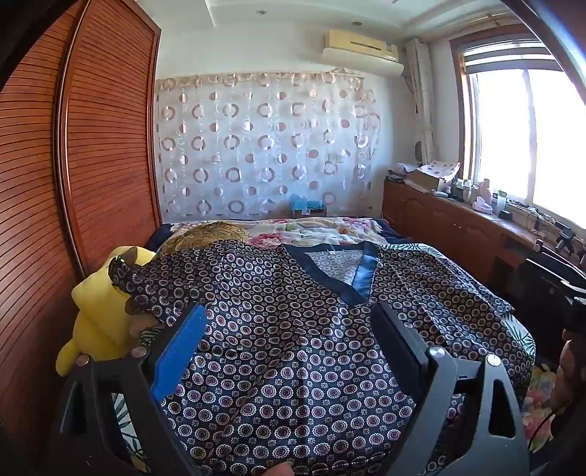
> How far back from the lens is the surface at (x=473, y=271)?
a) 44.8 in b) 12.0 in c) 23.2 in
a
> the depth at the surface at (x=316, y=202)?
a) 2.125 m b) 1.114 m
a
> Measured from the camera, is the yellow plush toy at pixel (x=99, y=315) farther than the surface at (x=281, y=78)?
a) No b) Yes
a
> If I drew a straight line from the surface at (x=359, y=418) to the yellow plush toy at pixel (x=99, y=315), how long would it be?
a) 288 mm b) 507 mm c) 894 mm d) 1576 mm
b
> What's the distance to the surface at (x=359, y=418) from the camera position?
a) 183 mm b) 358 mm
a
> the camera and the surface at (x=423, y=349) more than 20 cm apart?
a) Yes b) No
b
